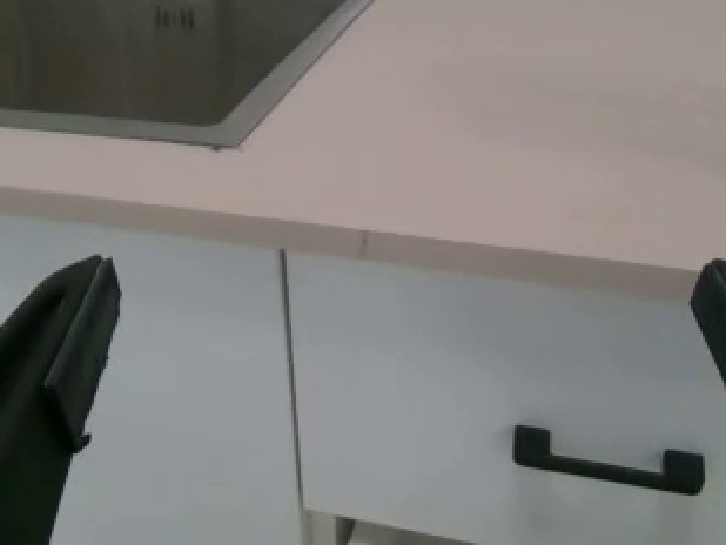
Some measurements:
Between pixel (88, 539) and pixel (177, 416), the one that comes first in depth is pixel (177, 416).
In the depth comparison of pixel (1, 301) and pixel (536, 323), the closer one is pixel (536, 323).
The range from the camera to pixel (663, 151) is 0.45 meters.
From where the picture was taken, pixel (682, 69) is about 0.58 meters away.
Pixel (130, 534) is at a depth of 0.59 meters.
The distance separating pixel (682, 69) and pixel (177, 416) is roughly 0.44 meters.
